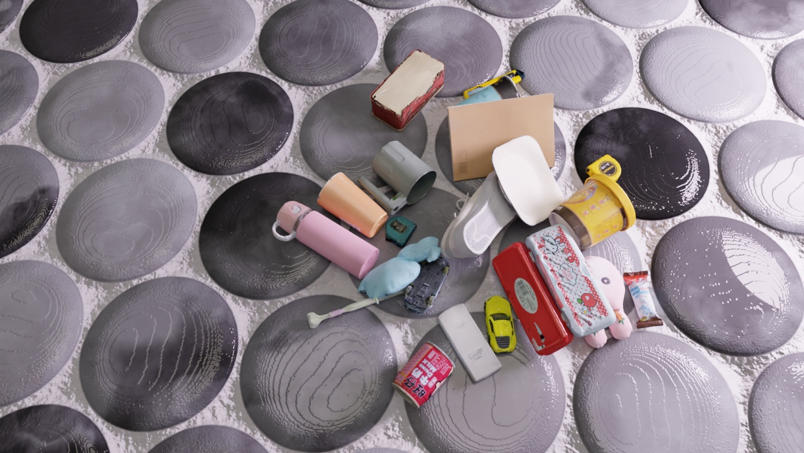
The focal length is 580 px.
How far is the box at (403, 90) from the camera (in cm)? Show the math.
Opposite edges: (436, 59), (378, 119)
True size ≈ 17.6 cm
Apparent size = sqrt((436 - 378)^2 + (119 - 59)^2) = 83 px
Distance from the camera = focal length * true size / apparent size = 580 * 17.6 / 83 = 123.0 cm
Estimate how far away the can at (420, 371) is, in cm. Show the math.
Opposite edges: (444, 352), (403, 397)
True size ≈ 10.2 cm
Apparent size = sqrt((444 - 403)^2 + (397 - 352)^2) = 61 px
Distance from the camera = focal length * true size / apparent size = 580 * 10.2 / 61 = 97.0 cm
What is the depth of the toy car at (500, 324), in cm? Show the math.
Opposite edges: (495, 295), (504, 353)
True size ≈ 10.3 cm
Apparent size = sqrt((504 - 495)^2 + (353 - 295)^2) = 59 px
Distance from the camera = focal length * true size / apparent size = 580 * 10.3 / 59 = 101.3 cm
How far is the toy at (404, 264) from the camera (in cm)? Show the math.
Opposite edges: (359, 291), (437, 238)
True size ≈ 16.9 cm
Apparent size = sqrt((437 - 359)^2 + (291 - 238)^2) = 94 px
Distance from the camera = focal length * true size / apparent size = 580 * 16.9 / 94 = 104.3 cm
